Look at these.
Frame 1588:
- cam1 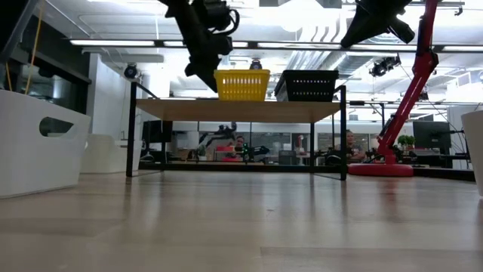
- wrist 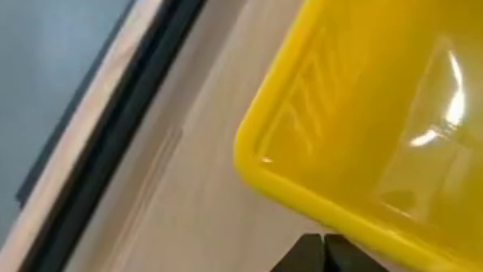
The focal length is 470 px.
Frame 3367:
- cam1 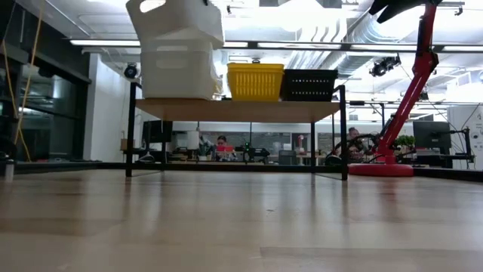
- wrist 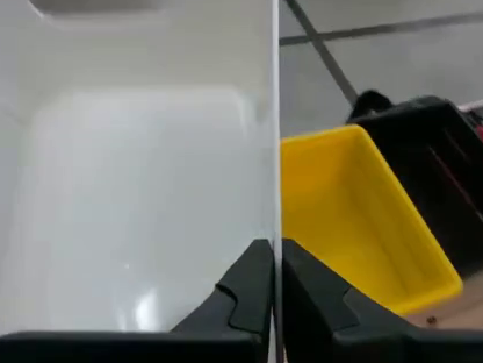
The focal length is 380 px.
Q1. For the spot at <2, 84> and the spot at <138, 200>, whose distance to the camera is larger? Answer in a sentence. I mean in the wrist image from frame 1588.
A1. Measured from the camera, the farther of the spot at <2, 84> and the spot at <138, 200> is the spot at <2, 84>.

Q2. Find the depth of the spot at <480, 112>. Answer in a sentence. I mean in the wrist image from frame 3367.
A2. The spot at <480, 112> lies at roughly 65.2 centimetres from the camera.

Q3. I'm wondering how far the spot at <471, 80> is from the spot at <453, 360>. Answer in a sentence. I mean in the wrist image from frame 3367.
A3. The direct distance between the spot at <453, 360> and the spot at <471, 80> works out to 229.2 centimetres.

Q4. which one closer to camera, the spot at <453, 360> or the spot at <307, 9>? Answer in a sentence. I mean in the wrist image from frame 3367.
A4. Checking the spot at <453, 360> against the spot at <307, 9>, the one with less depth is the spot at <453, 360>.

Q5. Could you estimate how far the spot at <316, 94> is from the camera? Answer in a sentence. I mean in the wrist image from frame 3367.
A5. Looking through the camera, the spot at <316, 94> is about 181.1 centimetres away.

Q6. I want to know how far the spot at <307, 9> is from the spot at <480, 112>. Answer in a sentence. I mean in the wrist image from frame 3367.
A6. The spot at <307, 9> and the spot at <480, 112> sit about 175.5 centimetres from each other.

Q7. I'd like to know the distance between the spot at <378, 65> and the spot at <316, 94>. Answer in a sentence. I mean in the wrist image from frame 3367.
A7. As the crow flies, the spot at <378, 65> to the spot at <316, 94> is 41.2 centimetres.

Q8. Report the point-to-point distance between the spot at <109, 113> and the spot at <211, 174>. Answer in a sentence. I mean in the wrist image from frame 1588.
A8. The spot at <109, 113> and the spot at <211, 174> are 7.4 centimetres apart.

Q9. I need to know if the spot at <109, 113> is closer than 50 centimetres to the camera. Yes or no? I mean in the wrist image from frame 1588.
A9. yes

